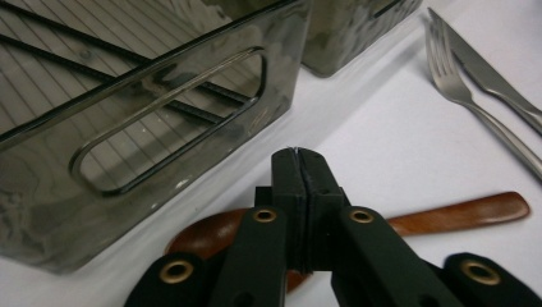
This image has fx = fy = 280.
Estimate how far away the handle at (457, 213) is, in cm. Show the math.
Real span ≈ 1.4 cm
Edges: (456, 203), (461, 230)
Span in the image = √((461 - 456)² + (230 - 203)²) = 27 px
Distance = focal length × real span / span in the image = 280 × 1.4 / 27 = 14.5 cm
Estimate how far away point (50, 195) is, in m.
0.085
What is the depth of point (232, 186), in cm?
15.2
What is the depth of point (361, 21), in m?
0.176
